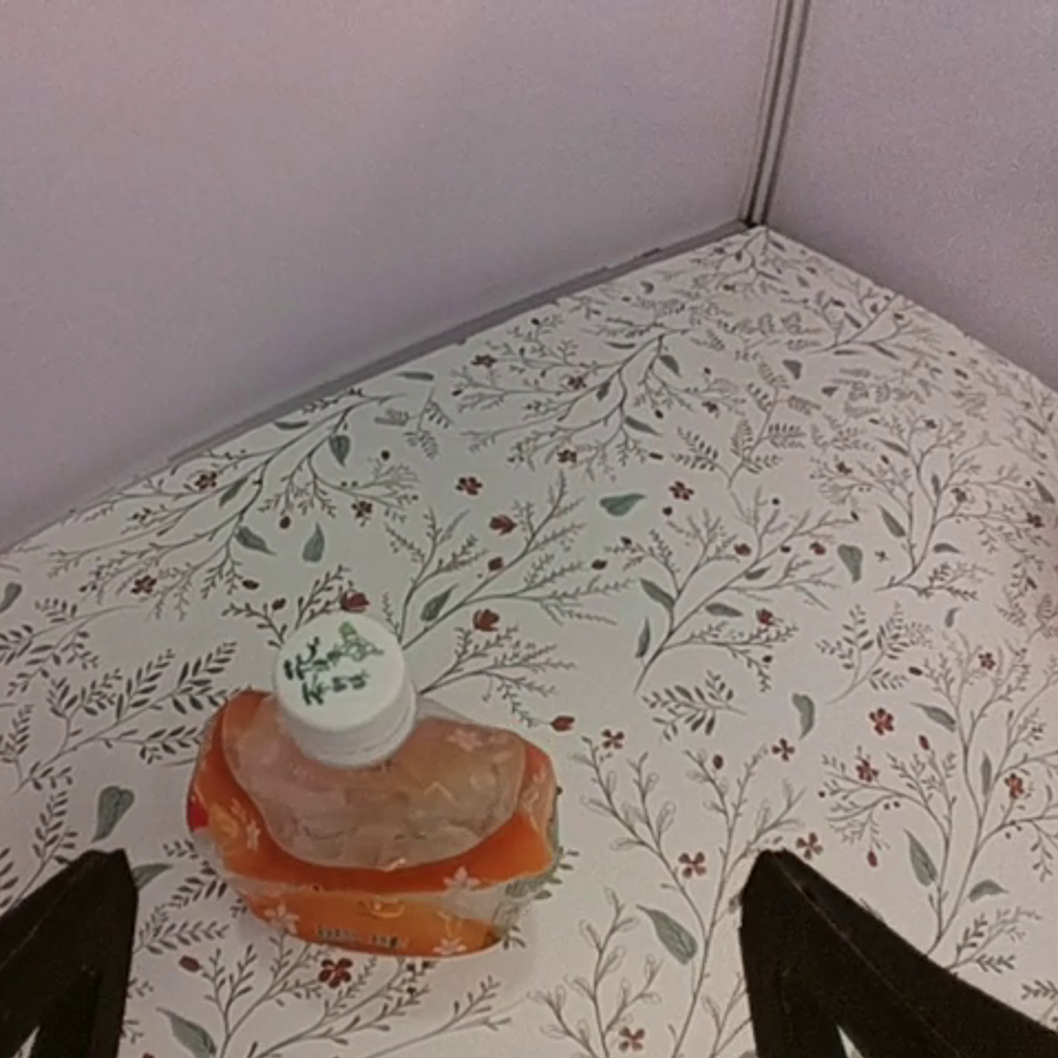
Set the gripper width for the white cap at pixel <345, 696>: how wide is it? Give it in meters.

The white cap at pixel <345, 696>: about 0.027 metres.

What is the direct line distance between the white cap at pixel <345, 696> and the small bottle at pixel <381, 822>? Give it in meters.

0.047 metres

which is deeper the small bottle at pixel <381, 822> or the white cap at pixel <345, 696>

the small bottle

